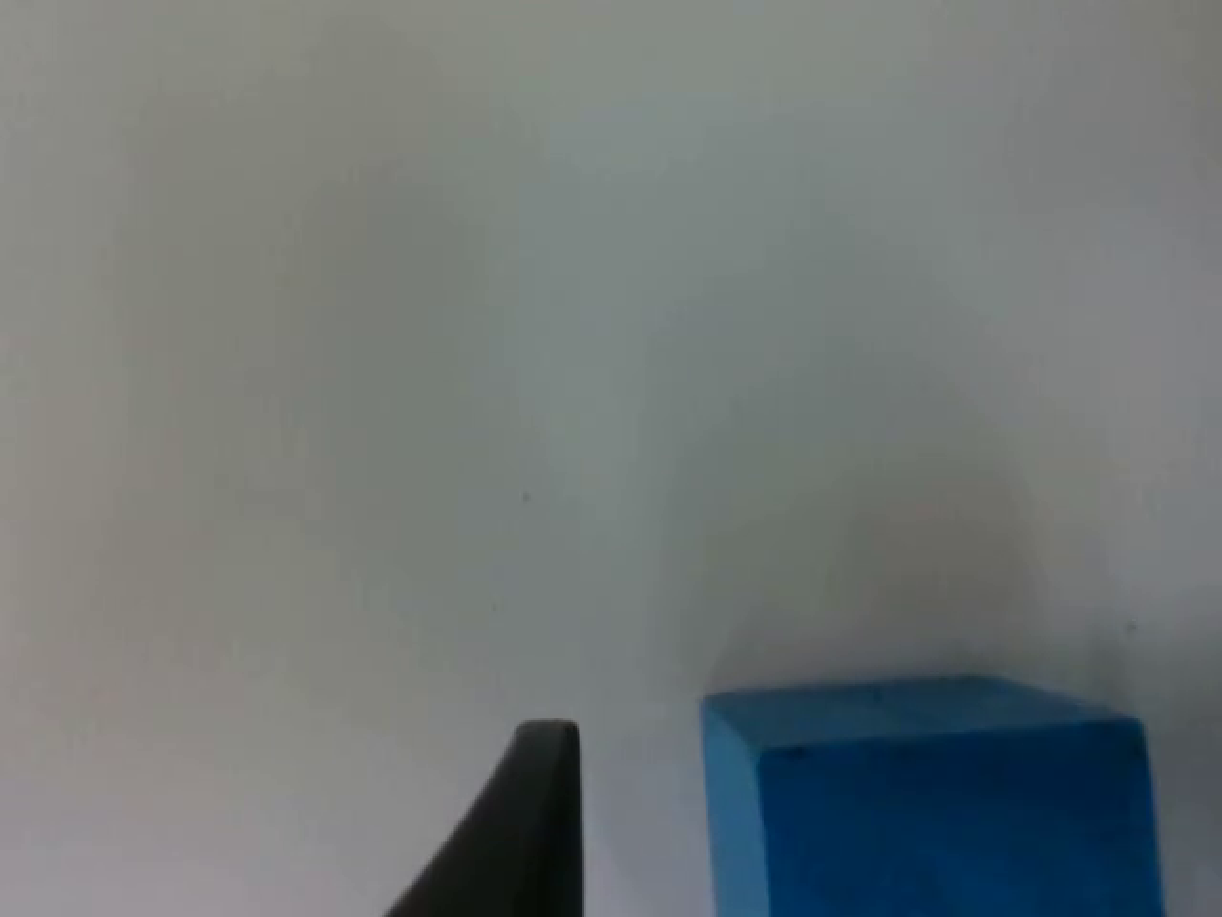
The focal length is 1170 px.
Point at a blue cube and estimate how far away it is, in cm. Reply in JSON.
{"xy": [930, 801], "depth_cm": 14.4}
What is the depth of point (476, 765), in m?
0.189
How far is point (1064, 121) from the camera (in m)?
0.204
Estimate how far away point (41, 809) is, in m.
0.184
